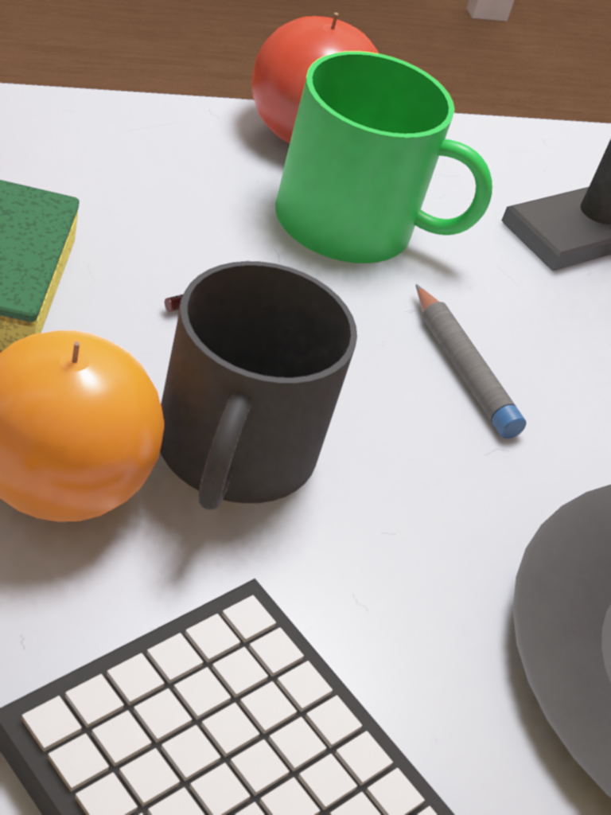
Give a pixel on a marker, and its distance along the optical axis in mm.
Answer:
[471, 366], 692 mm

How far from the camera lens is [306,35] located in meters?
0.78

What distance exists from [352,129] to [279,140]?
0.14 metres

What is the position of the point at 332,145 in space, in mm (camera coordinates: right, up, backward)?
(15, 143, -707)

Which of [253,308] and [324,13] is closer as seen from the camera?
[253,308]

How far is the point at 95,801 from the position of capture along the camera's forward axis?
46.9cm

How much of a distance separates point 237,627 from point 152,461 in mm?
80

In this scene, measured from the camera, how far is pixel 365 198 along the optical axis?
0.72m

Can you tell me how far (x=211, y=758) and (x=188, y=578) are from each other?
0.10m

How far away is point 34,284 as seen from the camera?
2.092 ft

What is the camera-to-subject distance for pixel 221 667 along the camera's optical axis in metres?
0.52

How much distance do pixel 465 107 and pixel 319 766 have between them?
1.98 m

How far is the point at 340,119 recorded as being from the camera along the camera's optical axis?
2.281 ft

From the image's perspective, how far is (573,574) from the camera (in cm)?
60.6

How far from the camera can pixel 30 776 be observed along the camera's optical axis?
0.47m

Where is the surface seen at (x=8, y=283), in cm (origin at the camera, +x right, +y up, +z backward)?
(-14.5, 6.1, -63.4)

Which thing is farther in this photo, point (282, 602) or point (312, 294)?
point (312, 294)
